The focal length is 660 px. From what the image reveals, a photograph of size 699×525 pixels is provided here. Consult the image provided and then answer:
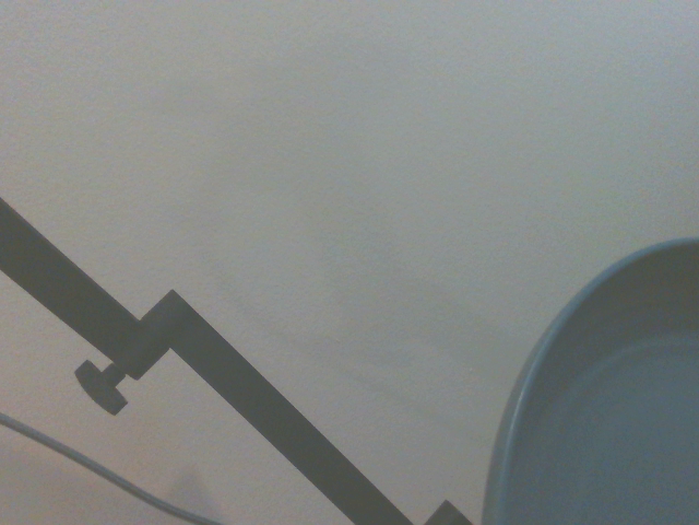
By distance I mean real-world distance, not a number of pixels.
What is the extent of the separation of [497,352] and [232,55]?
0.349 meters

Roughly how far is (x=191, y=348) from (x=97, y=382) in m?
0.058

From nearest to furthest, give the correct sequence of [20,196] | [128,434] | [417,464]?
[20,196] < [128,434] < [417,464]

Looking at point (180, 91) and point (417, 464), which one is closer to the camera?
point (180, 91)

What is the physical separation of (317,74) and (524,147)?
201 millimetres

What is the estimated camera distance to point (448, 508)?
44.9 cm

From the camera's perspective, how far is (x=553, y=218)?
0.615 metres

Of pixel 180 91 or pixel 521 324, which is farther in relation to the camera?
pixel 521 324

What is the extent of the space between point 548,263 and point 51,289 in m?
0.431

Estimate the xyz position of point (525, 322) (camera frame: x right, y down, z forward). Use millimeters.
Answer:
(168, 49, 621)

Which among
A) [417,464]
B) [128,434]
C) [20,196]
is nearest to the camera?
[20,196]

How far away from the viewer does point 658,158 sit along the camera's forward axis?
643 millimetres

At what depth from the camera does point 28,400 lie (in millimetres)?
490

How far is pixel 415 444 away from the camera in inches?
23.72

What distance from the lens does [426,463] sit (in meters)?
0.609

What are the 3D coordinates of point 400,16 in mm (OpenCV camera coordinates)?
(43, -204, 535)

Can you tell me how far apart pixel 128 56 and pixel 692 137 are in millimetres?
526

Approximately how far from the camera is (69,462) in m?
0.507

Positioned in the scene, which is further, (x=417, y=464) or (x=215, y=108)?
(x=417, y=464)

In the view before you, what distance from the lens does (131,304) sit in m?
0.498

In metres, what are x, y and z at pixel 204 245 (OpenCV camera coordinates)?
(-0.109, -0.019, 0.510)

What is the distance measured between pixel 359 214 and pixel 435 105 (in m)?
0.112

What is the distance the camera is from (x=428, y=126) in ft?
1.828
